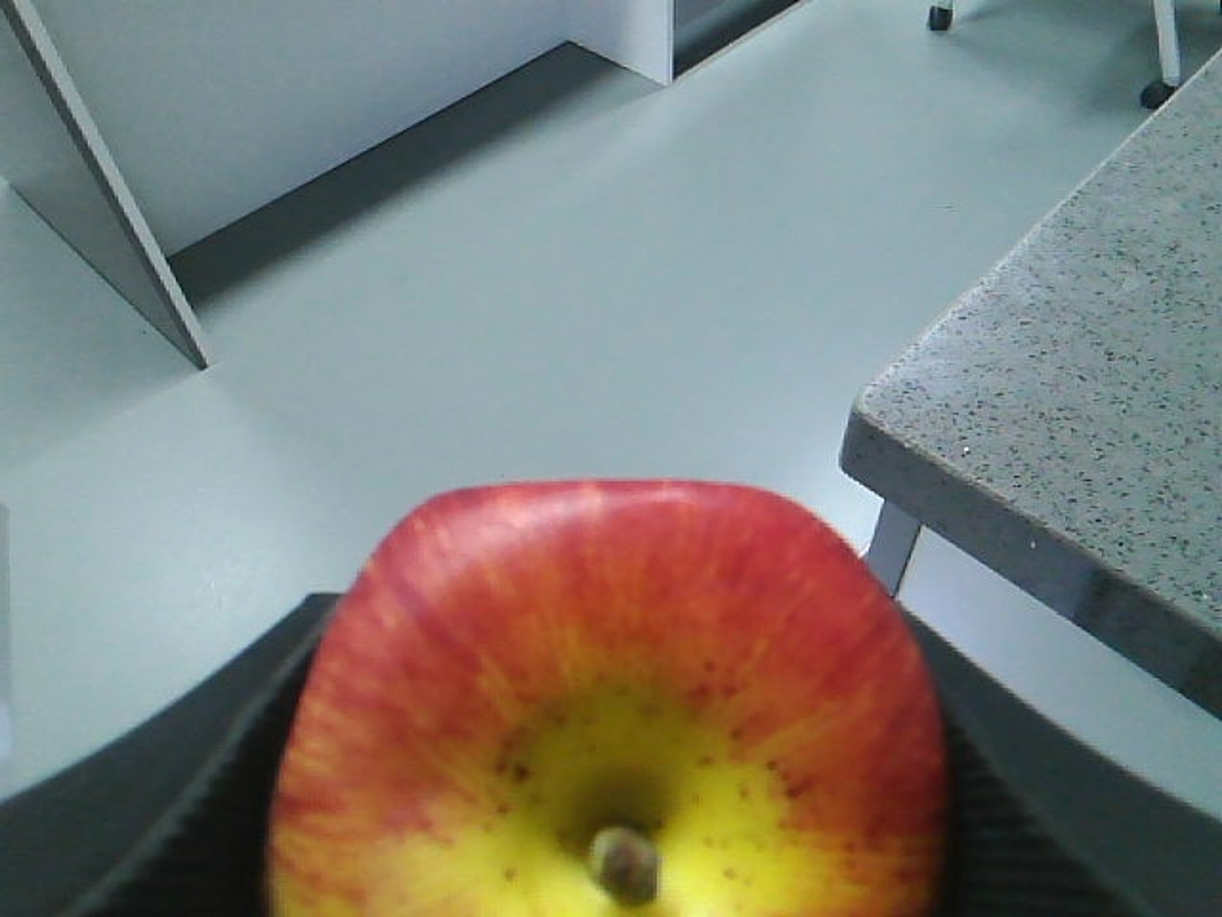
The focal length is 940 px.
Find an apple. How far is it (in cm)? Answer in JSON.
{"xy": [604, 698], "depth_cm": 8.3}
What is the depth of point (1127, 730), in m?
1.106
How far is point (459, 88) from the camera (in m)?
2.019
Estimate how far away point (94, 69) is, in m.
1.478
